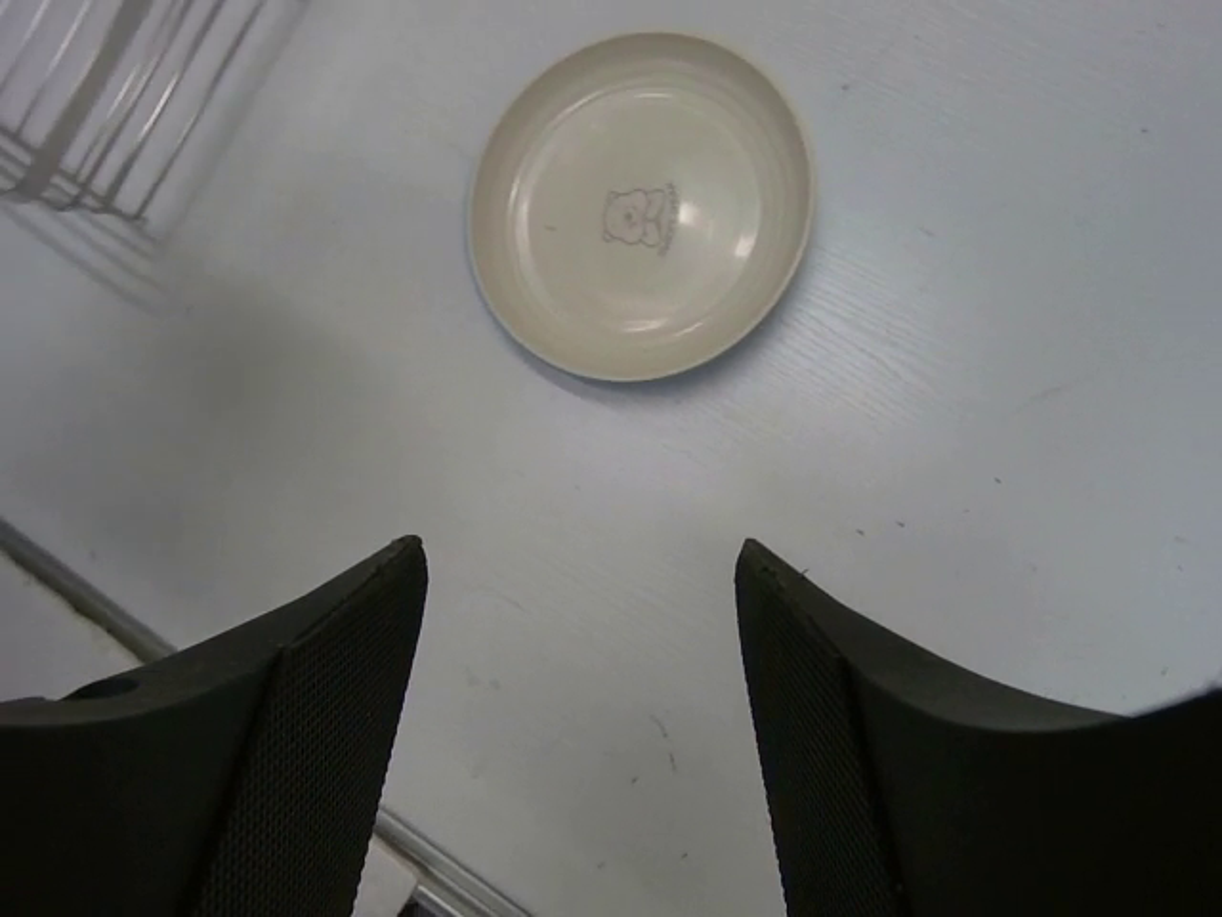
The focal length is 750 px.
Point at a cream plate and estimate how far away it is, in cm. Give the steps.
Pixel: (642, 201)
Edges: (513, 336), (768, 80)
Size in pixels = sqrt((768 - 513)^2 + (336 - 80)^2) = 361 px
Physical size: about 19.9 cm
Depth = focal length * physical size / size in pixels = 750 * 19.9 / 361 = 41.3 cm
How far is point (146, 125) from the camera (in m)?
0.52
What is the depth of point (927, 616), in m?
0.41
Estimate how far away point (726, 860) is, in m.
0.43
